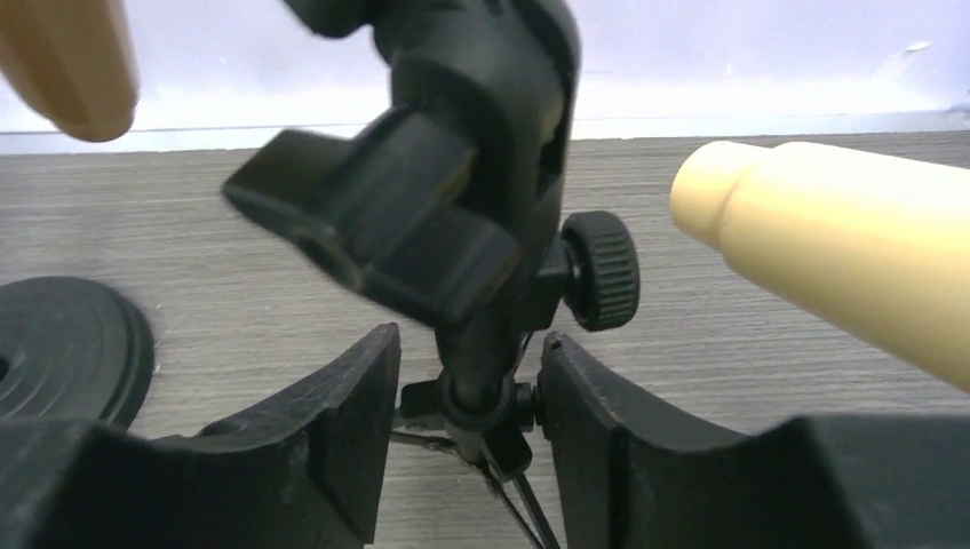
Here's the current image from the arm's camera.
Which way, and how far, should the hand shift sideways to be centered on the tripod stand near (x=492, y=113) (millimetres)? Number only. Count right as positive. +4
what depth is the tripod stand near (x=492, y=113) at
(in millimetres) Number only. 46
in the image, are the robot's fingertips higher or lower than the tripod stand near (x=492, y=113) lower
